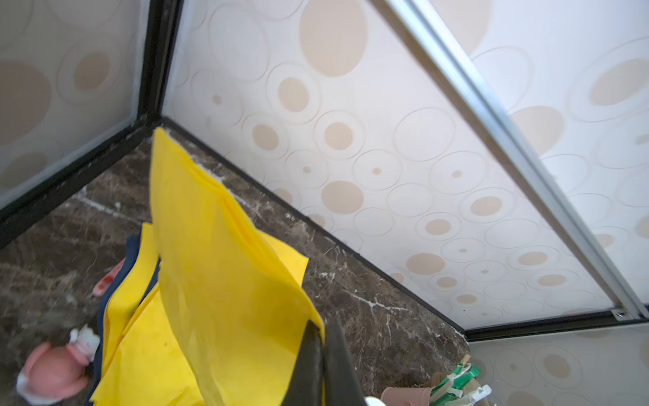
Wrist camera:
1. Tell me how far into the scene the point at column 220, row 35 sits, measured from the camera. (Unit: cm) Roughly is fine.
approx. 37 cm
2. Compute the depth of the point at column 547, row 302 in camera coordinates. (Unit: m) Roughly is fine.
approx. 0.68 m
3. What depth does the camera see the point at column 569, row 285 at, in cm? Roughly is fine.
approx. 61 cm
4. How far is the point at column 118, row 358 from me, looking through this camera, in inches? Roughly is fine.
approx. 9 in
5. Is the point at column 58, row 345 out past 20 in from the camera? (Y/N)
N
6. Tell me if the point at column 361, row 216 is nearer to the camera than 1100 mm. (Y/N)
Y
